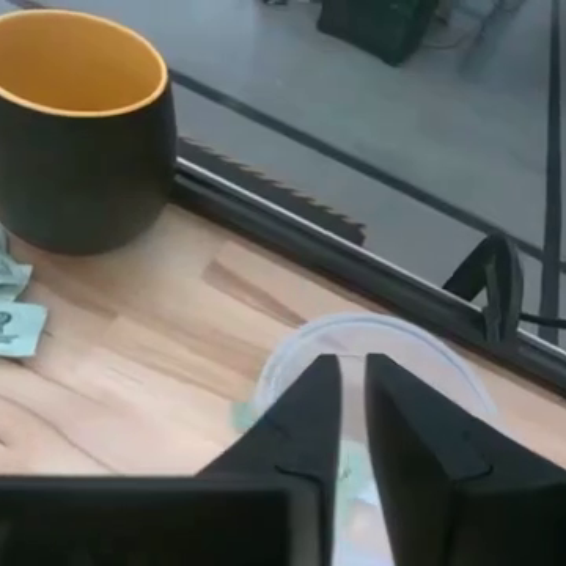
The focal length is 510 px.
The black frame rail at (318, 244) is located 24.0 cm from the end effector's fingertips.
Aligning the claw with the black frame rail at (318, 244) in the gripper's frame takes 0.2 cm to the left and 4.0 cm down.
